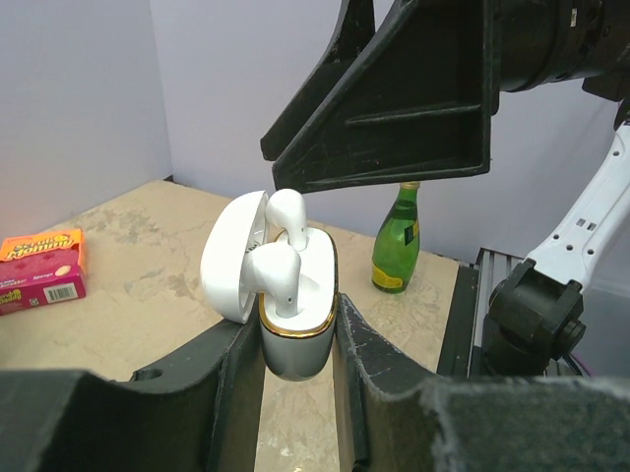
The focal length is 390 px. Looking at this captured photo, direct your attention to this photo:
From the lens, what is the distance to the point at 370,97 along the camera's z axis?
0.14 m

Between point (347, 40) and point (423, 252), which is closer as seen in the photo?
point (347, 40)

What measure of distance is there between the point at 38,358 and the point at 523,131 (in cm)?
74.3

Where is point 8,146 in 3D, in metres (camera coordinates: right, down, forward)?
(-0.496, -0.148, 0.602)

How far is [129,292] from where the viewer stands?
561 millimetres

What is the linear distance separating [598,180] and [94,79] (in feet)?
2.65

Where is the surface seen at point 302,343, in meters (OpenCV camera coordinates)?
(-0.005, 0.028, 0.104)

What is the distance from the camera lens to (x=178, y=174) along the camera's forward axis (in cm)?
95.1

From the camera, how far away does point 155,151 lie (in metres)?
0.88

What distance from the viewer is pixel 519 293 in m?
0.40

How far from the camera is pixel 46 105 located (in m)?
0.64

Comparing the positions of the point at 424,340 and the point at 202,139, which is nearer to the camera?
the point at 424,340

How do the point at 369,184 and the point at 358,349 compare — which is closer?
the point at 358,349

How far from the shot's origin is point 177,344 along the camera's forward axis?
48.5 centimetres

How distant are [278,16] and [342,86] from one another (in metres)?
0.65

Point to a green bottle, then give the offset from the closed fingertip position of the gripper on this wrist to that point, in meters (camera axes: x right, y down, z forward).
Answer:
[397, 239], offset (0.118, -0.024, 0.407)

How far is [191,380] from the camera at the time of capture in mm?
66

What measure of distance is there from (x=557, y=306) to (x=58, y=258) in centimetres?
64.5
